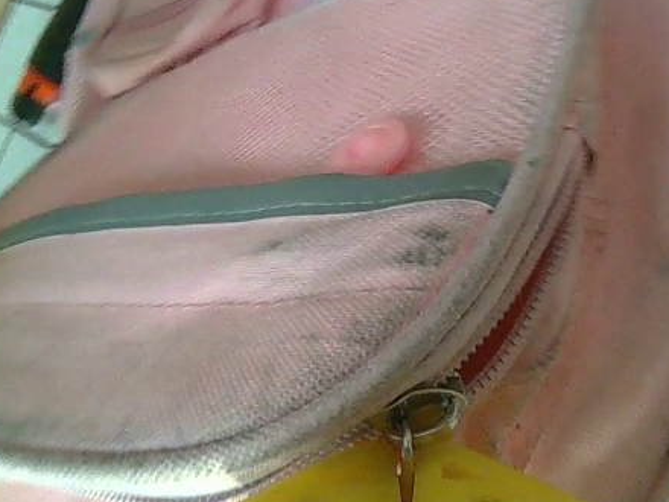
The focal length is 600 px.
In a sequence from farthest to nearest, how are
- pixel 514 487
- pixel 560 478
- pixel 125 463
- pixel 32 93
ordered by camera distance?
pixel 32 93 > pixel 560 478 > pixel 125 463 > pixel 514 487

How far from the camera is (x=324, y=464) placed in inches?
3.24

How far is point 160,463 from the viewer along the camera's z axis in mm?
97

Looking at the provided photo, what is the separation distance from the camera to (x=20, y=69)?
1.698 ft

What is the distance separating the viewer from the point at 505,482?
0.073 m

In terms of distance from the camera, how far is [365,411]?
87 millimetres

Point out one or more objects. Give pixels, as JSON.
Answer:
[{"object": "bag", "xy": [285, 247]}]

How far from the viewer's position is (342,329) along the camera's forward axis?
96 mm

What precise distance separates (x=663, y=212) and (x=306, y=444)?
106 mm

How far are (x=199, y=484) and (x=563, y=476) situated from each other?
75mm

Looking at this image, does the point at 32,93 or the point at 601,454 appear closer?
the point at 601,454

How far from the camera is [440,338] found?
88 mm

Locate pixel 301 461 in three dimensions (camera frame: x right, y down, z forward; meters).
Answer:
(-0.005, 0.031, 0.088)

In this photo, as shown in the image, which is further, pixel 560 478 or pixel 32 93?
pixel 32 93

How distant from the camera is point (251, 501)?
0.073 metres

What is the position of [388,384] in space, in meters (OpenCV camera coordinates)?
(0.008, 0.019, 0.086)

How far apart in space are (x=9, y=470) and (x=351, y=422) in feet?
0.239

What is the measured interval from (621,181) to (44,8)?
525 mm
